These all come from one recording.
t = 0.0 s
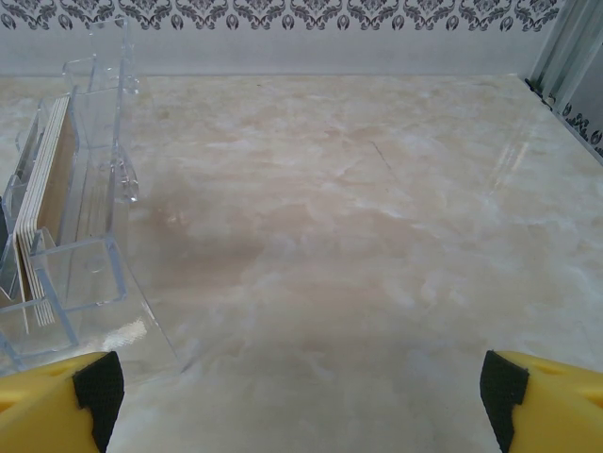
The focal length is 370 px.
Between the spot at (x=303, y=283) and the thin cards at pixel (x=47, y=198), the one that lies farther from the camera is the spot at (x=303, y=283).
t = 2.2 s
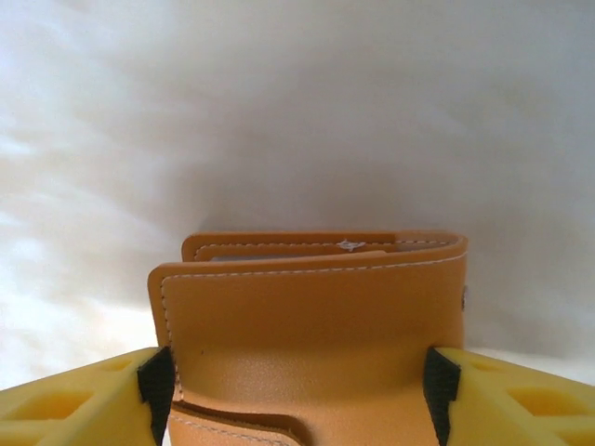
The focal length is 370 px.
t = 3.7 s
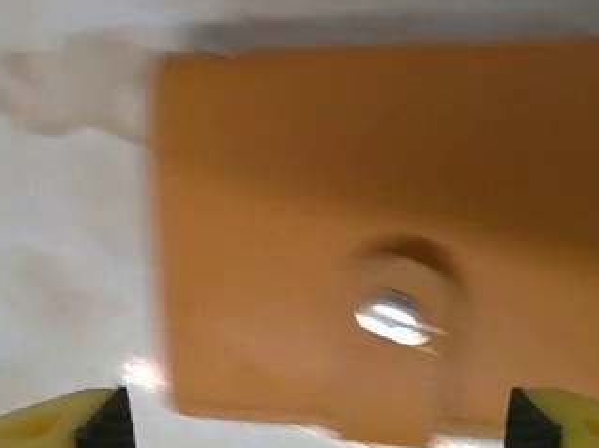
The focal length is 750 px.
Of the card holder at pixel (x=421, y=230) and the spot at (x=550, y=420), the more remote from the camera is the card holder at pixel (x=421, y=230).
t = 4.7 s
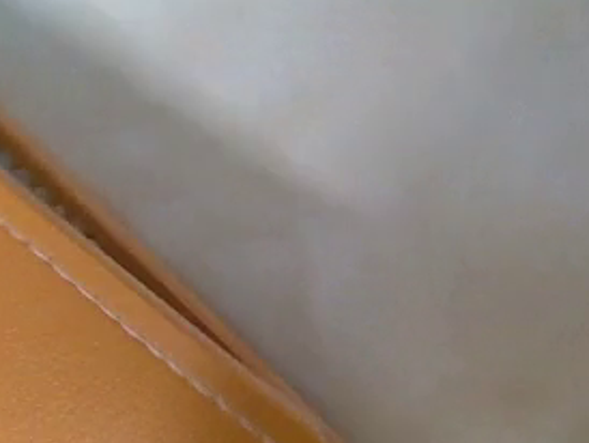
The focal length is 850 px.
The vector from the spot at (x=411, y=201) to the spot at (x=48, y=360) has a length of 0.042 m.
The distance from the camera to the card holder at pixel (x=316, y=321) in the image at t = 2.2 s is 0.086 m.
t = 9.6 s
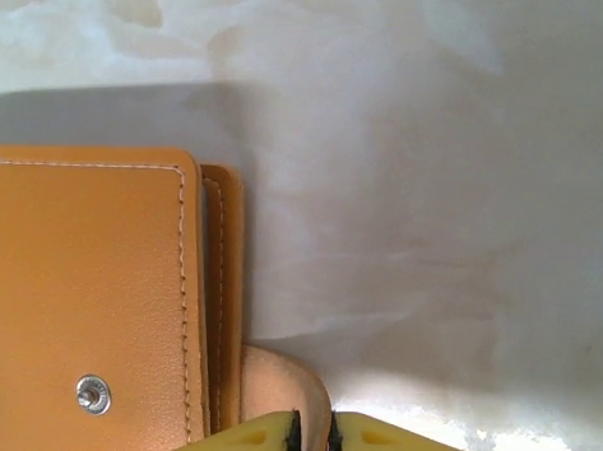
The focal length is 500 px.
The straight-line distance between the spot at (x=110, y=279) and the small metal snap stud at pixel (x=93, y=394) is 0.027 m.
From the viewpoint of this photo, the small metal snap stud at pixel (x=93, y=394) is 0.106 m away.
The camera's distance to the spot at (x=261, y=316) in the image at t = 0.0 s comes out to 0.200 m.
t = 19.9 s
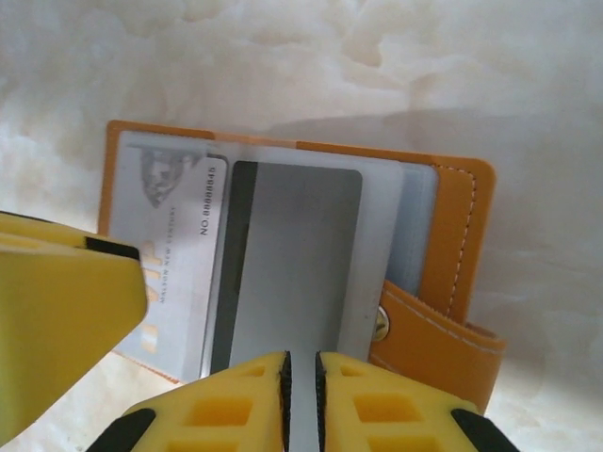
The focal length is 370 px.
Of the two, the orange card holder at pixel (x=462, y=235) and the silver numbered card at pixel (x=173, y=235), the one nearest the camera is the orange card holder.
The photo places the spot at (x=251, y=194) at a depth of 0.117 m.
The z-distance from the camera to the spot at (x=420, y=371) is 0.085 m.
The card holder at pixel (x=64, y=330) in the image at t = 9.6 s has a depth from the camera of 0.107 m.
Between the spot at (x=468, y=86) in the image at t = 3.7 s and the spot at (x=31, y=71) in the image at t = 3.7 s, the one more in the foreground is the spot at (x=468, y=86) in the image at t = 3.7 s.
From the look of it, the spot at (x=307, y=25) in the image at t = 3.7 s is 0.158 m from the camera.
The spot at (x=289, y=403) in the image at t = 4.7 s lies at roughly 0.085 m from the camera.
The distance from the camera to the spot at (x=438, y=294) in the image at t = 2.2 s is 0.086 m.
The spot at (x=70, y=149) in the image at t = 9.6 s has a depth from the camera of 0.100 m.
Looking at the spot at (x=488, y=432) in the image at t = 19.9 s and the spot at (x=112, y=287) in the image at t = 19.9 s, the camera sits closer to the spot at (x=488, y=432) in the image at t = 19.9 s.
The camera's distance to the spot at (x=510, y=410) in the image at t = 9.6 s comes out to 0.100 m.
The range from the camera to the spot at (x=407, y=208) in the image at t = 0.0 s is 0.260 m.
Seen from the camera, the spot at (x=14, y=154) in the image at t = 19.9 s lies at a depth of 0.210 m.
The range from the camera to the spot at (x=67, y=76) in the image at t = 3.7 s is 0.178 m.
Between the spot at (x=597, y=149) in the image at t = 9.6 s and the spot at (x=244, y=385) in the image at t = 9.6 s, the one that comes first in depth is the spot at (x=597, y=149) in the image at t = 9.6 s.
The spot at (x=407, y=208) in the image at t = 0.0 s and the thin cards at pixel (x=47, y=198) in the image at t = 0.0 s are 0.209 m apart.
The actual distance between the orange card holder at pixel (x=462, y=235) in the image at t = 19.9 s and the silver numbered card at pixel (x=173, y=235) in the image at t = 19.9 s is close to 0.098 m.
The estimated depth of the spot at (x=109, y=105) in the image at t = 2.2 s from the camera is 0.098 m.
